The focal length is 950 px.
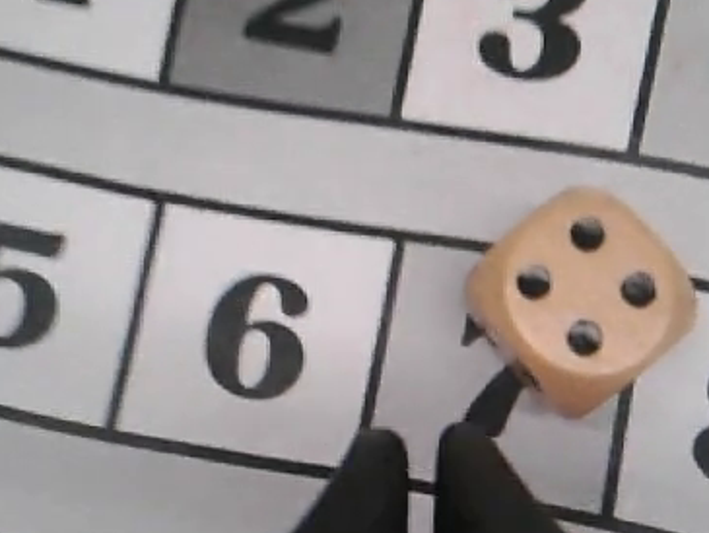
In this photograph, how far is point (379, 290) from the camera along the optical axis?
0.18 meters

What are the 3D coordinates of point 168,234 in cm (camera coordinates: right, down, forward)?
(-3.6, -0.6, 18.5)

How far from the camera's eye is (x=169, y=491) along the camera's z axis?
0.587 feet

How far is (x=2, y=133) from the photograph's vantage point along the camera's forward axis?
0.19 metres

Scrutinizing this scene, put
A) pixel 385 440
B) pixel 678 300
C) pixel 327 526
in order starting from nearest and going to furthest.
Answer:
pixel 327 526 → pixel 385 440 → pixel 678 300

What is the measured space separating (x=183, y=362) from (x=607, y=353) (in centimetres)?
8.0

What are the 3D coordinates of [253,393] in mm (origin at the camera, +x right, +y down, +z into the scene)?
(-19, 24, 180)

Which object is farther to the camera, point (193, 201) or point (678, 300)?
point (193, 201)

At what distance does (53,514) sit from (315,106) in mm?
91

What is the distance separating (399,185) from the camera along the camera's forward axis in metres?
0.18

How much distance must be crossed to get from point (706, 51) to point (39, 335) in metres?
0.14

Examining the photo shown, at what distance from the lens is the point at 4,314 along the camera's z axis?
0.612 feet

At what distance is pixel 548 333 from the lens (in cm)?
14.8

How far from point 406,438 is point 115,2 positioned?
4.03 inches

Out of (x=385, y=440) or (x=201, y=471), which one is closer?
(x=385, y=440)

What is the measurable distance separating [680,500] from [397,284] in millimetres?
64

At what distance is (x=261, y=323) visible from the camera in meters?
0.18

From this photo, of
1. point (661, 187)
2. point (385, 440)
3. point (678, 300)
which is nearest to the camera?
point (385, 440)

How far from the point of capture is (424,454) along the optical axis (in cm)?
17.5

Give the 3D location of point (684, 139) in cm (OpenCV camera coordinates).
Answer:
(6.1, -2.4, 17.7)

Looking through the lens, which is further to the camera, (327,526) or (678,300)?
(678,300)

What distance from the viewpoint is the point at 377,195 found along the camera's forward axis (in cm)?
18.2

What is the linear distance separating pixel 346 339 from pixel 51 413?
57 millimetres
